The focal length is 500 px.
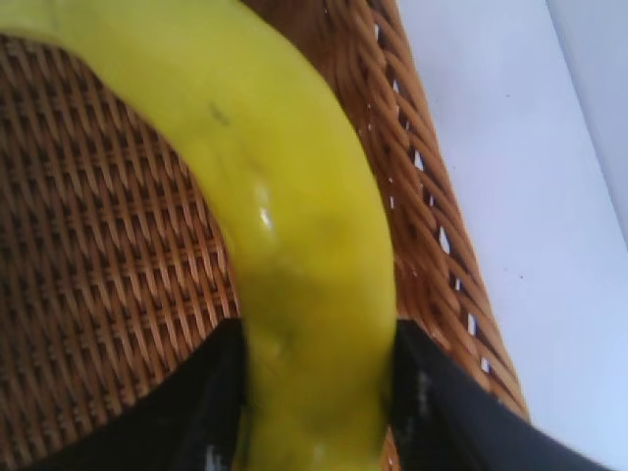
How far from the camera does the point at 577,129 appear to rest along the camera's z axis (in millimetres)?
276

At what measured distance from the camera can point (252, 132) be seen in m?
0.088

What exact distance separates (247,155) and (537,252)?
0.705ft

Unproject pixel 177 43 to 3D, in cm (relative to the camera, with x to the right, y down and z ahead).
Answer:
(-2.4, -3.1, 8.6)

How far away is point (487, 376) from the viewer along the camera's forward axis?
15.1cm

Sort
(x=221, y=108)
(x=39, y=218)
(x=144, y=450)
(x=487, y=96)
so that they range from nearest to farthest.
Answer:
1. (x=144, y=450)
2. (x=221, y=108)
3. (x=39, y=218)
4. (x=487, y=96)

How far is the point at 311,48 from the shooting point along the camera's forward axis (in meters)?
0.183

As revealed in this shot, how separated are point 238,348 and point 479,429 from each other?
1.95 inches

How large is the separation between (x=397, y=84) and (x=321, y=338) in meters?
0.090

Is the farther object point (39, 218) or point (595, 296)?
point (595, 296)

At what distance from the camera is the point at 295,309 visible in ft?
0.309

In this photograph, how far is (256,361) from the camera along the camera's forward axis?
3.89 inches

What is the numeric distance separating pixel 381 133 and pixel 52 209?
124 mm

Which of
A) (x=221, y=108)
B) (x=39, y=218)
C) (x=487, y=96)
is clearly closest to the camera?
(x=221, y=108)

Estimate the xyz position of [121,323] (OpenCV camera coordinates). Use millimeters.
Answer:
(-74, 37, 191)

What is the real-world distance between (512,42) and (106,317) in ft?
0.773

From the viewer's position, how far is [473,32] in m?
0.258

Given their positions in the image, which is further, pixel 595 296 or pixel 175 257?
pixel 595 296

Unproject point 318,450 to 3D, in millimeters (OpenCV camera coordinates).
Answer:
(0, 44, 98)

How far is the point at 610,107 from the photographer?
10.44 inches

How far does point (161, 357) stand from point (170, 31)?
0.468ft

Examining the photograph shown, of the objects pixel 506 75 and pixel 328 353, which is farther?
pixel 506 75

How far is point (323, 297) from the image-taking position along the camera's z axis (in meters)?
0.094
